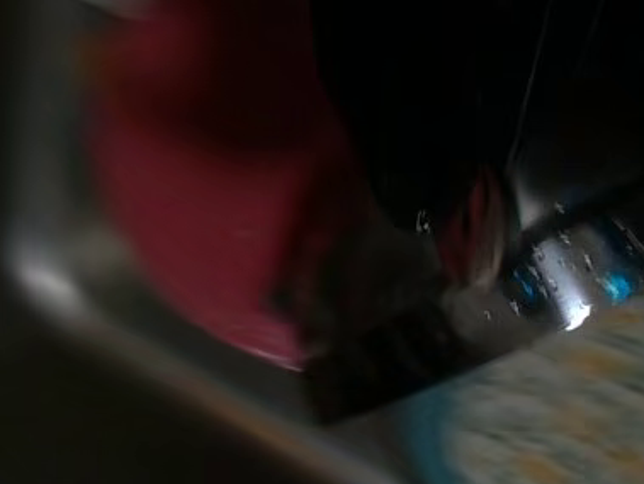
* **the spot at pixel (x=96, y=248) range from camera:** 42.1 centimeters
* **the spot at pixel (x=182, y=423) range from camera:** 39.4 centimeters
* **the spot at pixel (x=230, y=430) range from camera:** 39.8 centimeters
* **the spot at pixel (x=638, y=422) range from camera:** 27.2 centimeters
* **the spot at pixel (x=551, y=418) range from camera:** 29.1 centimeters
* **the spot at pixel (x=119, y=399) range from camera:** 39.4 centimeters
